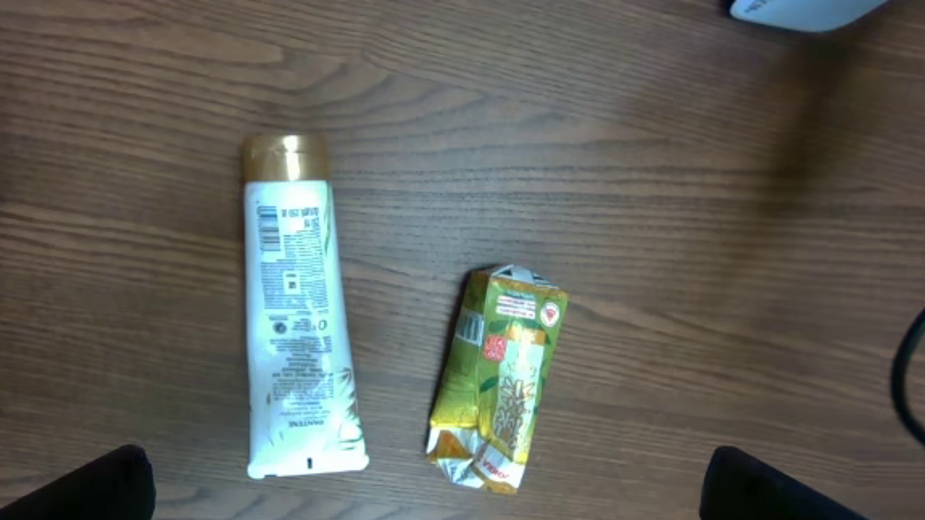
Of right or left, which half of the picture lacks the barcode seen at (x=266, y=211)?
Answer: right
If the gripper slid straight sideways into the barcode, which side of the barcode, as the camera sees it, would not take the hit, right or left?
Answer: left
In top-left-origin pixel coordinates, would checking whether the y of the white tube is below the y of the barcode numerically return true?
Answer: no
